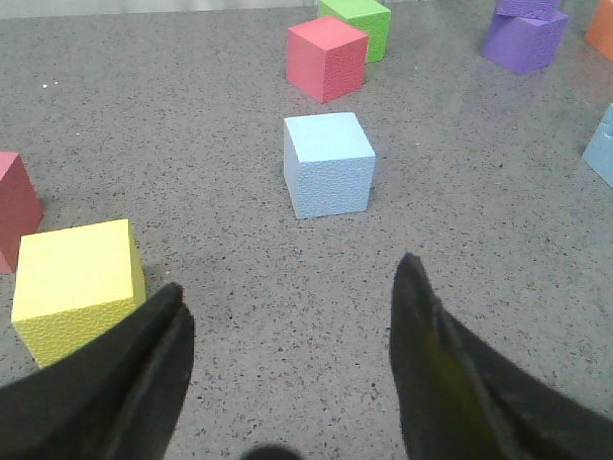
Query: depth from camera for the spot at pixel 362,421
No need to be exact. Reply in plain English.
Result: 289mm.
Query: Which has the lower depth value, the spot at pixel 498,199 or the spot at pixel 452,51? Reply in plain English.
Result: The spot at pixel 498,199 is the nearer one.
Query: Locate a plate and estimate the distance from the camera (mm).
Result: The camera can't see the plate from here.
